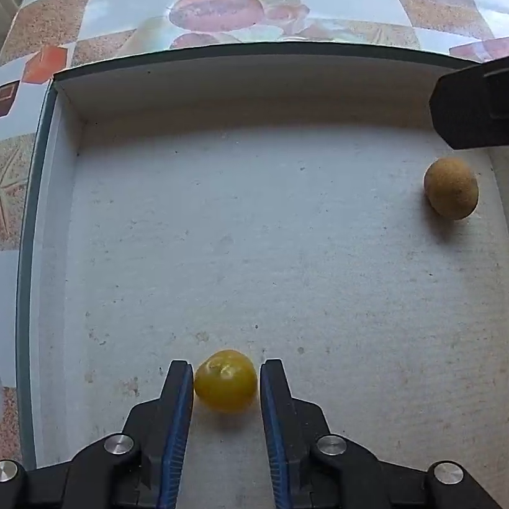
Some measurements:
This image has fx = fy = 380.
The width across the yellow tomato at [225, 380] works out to 2.1 cm.
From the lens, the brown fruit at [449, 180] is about 13.3 cm away.
